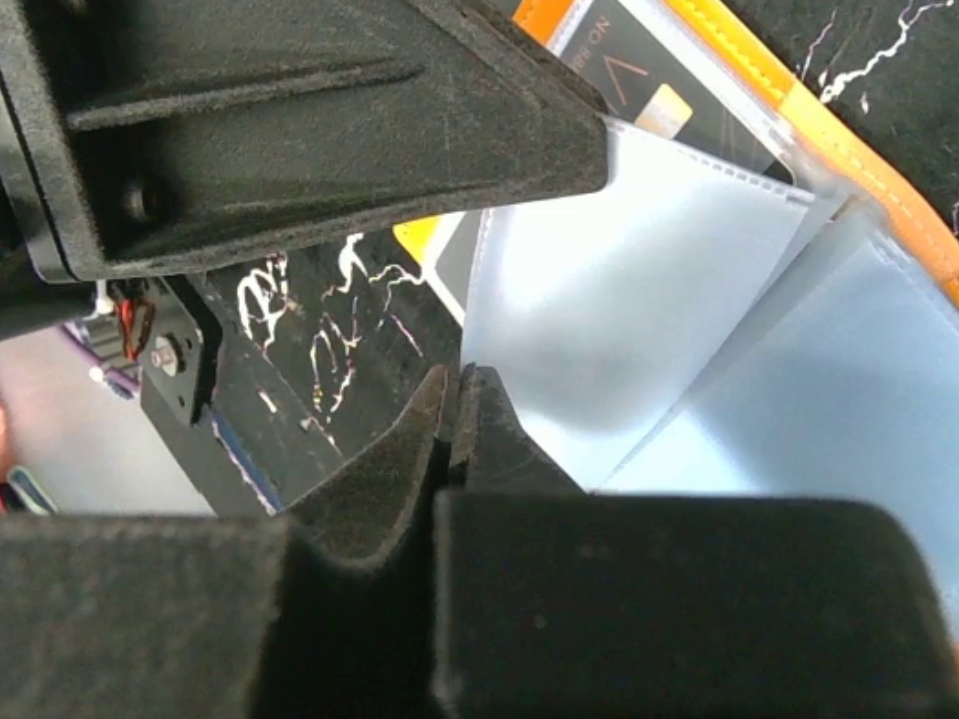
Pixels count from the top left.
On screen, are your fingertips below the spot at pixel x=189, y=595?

No.

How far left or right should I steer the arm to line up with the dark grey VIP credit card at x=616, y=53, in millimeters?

Close to 32 mm right.

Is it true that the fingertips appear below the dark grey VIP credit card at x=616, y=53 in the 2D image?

Yes.

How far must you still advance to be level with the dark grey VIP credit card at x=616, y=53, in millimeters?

Roughly 57 mm ahead of the tips.

